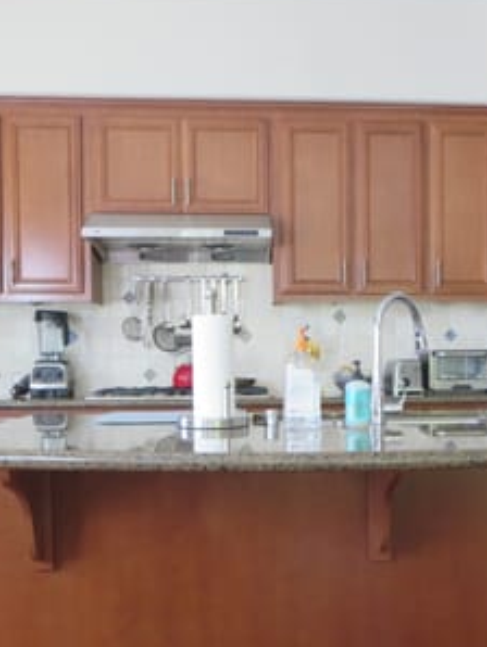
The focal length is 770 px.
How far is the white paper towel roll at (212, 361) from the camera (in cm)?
181.3
